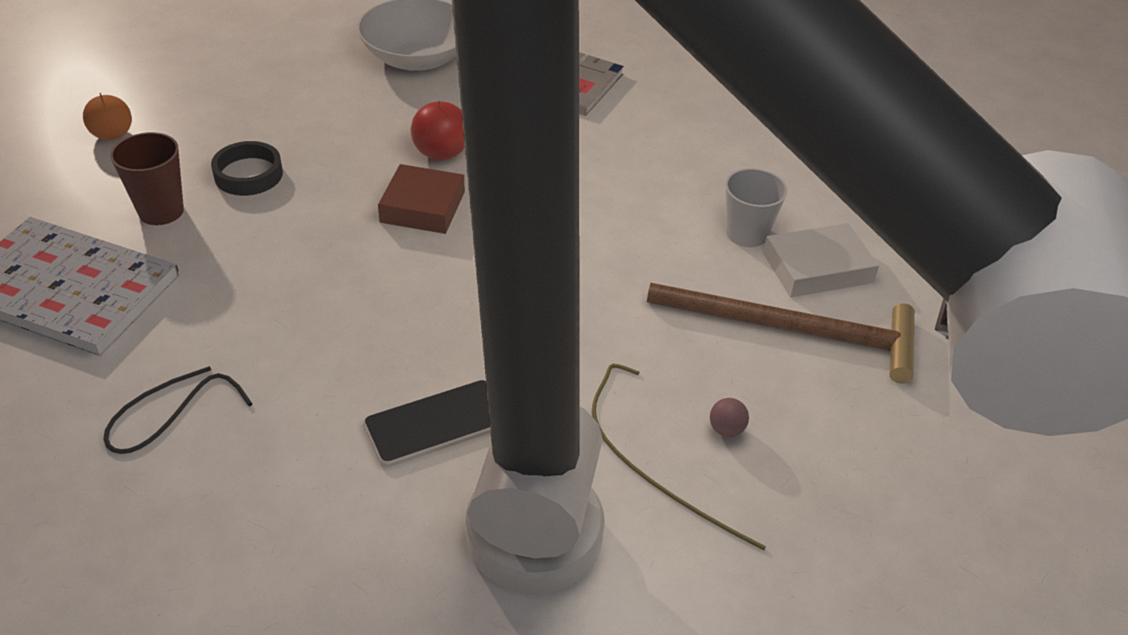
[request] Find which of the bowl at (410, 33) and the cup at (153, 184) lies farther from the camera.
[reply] The bowl sits farther back.
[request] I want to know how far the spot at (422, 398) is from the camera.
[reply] About 1.2 metres from the camera.
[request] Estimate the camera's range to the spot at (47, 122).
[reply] The depth is 1.6 metres.
